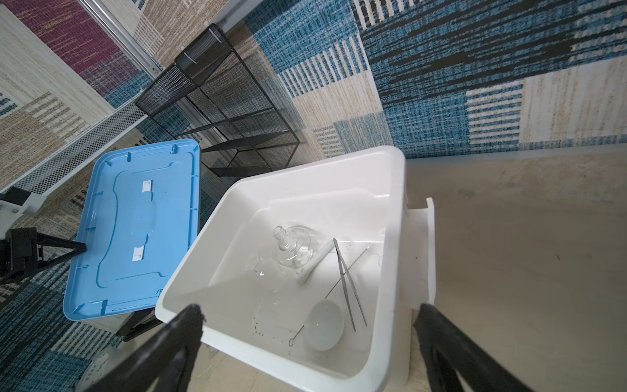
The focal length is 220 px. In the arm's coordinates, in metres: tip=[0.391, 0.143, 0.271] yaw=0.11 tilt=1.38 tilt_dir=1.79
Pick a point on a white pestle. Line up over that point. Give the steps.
White pestle: at (301, 274)
Where the gripper would land: (370, 371)
Offset right in the picture ≈ -0.141 m
Offset up in the picture ≈ 0.187 m
Picture right, in the arm's axes = (cos(yaw), sin(yaw)) = (cos(0.11), sin(0.11)) = (0.994, 0.110)
Picture up, in the arm's axes = (-sin(yaw), cos(yaw)) = (-0.110, 0.994)
Move = offset right * picture right + offset up * picture up = -0.141 * (0.994, 0.110) + 0.187 * (-0.110, 0.994) = (-0.161, 0.170) m
Goal = tip + move = (0.391, 0.143) + (-0.161, 0.170) = (0.230, 0.313) m
Distance to move = sqrt((-0.161)^2 + 0.170^2) = 0.234 m
Lined up before the move (within 0.02 m)? 0.234 >= 0.02, so no
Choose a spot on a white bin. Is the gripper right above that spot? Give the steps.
White bin: at (343, 195)
Where the gripper would land: (370, 371)
Offset right in the picture ≈ -0.012 m
Offset up in the picture ≈ 0.224 m
Picture right, in the arm's axes = (cos(yaw), sin(yaw)) = (cos(0.11), sin(0.11)) = (0.994, 0.110)
Picture up, in the arm's axes = (-sin(yaw), cos(yaw)) = (-0.110, 0.994)
Move = offset right * picture right + offset up * picture up = -0.012 * (0.994, 0.110) + 0.224 * (-0.110, 0.994) = (-0.037, 0.221) m
Goal = tip + move = (0.391, 0.143) + (-0.037, 0.221) = (0.354, 0.364) m
Distance to move = sqrt((-0.037)^2 + 0.221^2) = 0.224 m
Lined up (within 0.02 m)? 0.224 >= 0.02, so no
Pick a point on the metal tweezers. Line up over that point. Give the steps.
Metal tweezers: at (340, 259)
Where the gripper would land: (370, 371)
Offset right in the picture ≈ -0.066 m
Offset up in the picture ≈ 0.196 m
Picture right, in the arm's axes = (cos(yaw), sin(yaw)) = (cos(0.11), sin(0.11)) = (0.994, 0.110)
Picture up, in the arm's axes = (-sin(yaw), cos(yaw)) = (-0.110, 0.994)
Move = offset right * picture right + offset up * picture up = -0.066 * (0.994, 0.110) + 0.196 * (-0.110, 0.994) = (-0.087, 0.188) m
Goal = tip + move = (0.391, 0.143) + (-0.087, 0.188) = (0.304, 0.331) m
Distance to move = sqrt((-0.087)^2 + 0.188^2) = 0.207 m
Lined up before the move (within 0.02 m)? 0.207 >= 0.02, so no
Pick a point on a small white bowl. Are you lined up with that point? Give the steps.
Small white bowl: at (325, 320)
Where the gripper would land: (370, 371)
Offset right in the picture ≈ -0.103 m
Offset up in the picture ≈ 0.106 m
Picture right, in the arm's axes = (cos(yaw), sin(yaw)) = (cos(0.11), sin(0.11)) = (0.994, 0.110)
Picture up, in the arm's axes = (-sin(yaw), cos(yaw)) = (-0.110, 0.994)
Move = offset right * picture right + offset up * picture up = -0.103 * (0.994, 0.110) + 0.106 * (-0.110, 0.994) = (-0.114, 0.094) m
Goal = tip + move = (0.391, 0.143) + (-0.114, 0.094) = (0.277, 0.237) m
Distance to move = sqrt((-0.114)^2 + 0.094^2) = 0.148 m
Lined up (within 0.02 m)? 0.148 >= 0.02, so no
